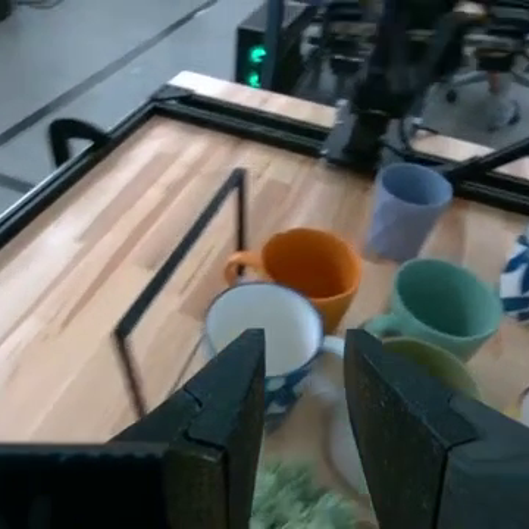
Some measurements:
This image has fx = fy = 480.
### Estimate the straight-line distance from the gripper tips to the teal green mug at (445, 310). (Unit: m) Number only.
0.348

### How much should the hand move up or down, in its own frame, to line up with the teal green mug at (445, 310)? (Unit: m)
0.124 down

